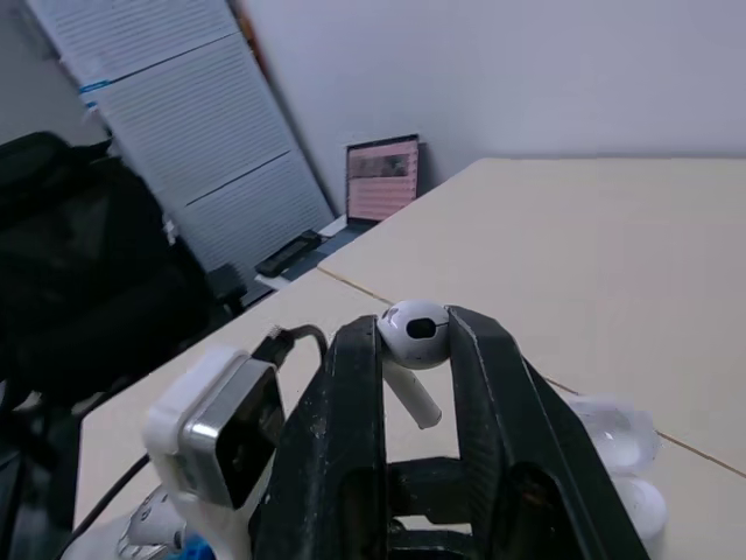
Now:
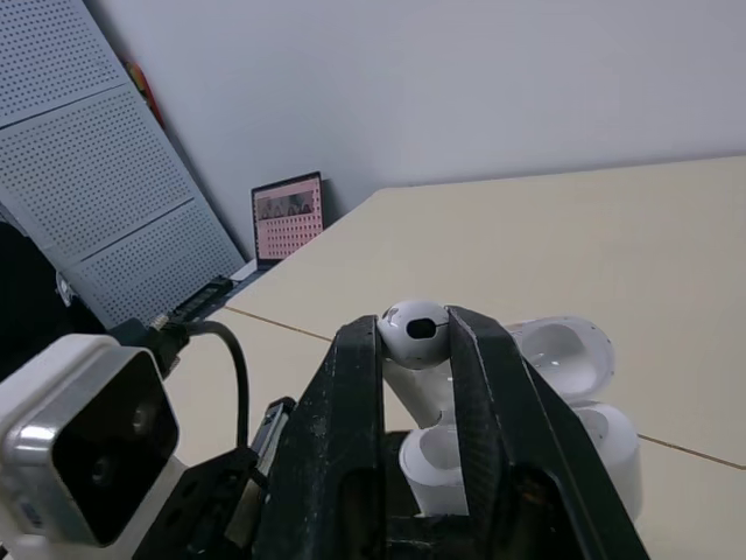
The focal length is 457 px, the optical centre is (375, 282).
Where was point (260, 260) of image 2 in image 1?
[349, 218]
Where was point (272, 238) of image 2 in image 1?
[363, 198]
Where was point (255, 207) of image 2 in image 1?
[349, 164]
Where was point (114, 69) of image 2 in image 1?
[226, 18]
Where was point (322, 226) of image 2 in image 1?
[415, 192]
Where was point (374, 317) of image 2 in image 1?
on the gripper
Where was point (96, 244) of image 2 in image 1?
[200, 190]
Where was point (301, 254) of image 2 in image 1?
[391, 222]
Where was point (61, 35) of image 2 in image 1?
out of view
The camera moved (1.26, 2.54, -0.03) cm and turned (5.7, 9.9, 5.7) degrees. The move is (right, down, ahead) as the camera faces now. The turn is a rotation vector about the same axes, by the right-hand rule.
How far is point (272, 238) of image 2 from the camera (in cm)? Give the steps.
Match in image 1: (363, 198)
Lens distortion: small
With the camera's turn undone = (363, 198) rotated by (-5.7, -9.9, -5.7) degrees = (277, 249)
Shift in y = 249 - 238 = 11 px
Pixels from centre = 249 - 282 = -33 px
Depth = (focal length * move down - pixels from centre * move ahead) / shift = (457 * 2.54 - (-33) * (-0.03)) / 11 = (1160.78 - 0.99) / 11 = 1159.79 / 11 = 105.4 cm
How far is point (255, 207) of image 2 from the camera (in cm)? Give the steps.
Match in image 1: (349, 164)
Lens distortion: small
With the camera's turn undone = (349, 164) rotated by (-5.7, -9.9, -5.7) degrees = (260, 216)
Shift in y = 216 - 207 = 9 px, too small to triangulate
Depth: about 108.4 cm
